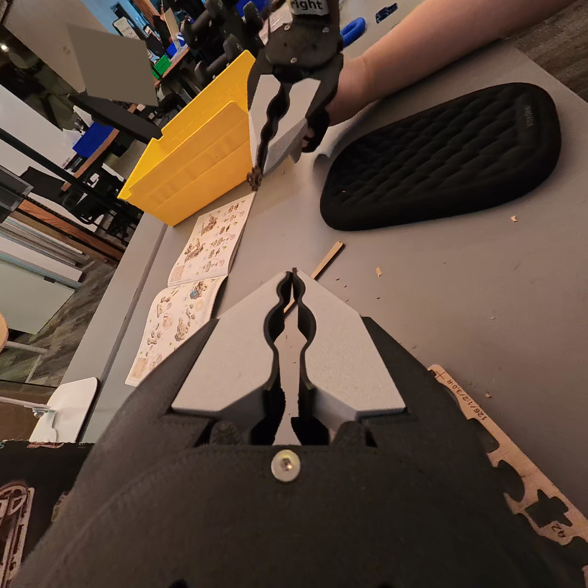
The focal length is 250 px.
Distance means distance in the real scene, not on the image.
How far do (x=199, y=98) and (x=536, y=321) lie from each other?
0.63 m

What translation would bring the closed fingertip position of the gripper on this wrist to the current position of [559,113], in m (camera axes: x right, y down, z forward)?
(0.202, -0.123, 0.034)

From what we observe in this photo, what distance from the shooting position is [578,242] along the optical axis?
0.14 metres

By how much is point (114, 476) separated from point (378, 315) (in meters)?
0.17

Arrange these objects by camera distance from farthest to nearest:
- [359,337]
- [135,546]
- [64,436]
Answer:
[64,436] → [359,337] → [135,546]

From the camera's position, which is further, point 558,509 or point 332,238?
point 332,238

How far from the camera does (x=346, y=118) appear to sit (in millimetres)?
314

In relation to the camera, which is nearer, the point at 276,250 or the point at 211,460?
the point at 211,460

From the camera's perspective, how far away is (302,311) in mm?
105

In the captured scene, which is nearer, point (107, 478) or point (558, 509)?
point (107, 478)

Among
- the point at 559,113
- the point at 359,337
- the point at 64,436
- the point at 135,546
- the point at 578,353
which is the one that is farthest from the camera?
the point at 64,436

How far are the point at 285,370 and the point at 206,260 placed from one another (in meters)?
0.23

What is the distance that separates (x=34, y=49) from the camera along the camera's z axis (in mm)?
4943

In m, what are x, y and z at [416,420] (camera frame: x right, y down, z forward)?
(0.031, 0.032, 0.062)

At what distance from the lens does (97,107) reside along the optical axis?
35.48 inches

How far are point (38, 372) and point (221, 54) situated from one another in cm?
371.0

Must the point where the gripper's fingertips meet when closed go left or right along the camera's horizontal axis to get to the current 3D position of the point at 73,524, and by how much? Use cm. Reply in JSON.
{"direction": "left", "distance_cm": 4.0}

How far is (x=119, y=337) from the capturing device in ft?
1.37

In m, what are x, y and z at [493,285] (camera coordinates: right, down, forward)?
(0.128, -0.006, 0.159)

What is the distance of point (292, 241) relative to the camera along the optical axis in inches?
11.33

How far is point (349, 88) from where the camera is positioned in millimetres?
276

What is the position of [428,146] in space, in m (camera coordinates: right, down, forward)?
(0.118, -0.129, 0.216)

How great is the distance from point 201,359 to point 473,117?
0.900ft

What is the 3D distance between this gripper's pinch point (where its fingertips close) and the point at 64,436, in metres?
0.44

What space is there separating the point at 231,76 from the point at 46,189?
334.3 centimetres

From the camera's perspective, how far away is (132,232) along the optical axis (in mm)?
3344

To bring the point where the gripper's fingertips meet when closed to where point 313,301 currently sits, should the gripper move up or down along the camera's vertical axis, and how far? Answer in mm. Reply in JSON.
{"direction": "down", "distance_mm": 17}
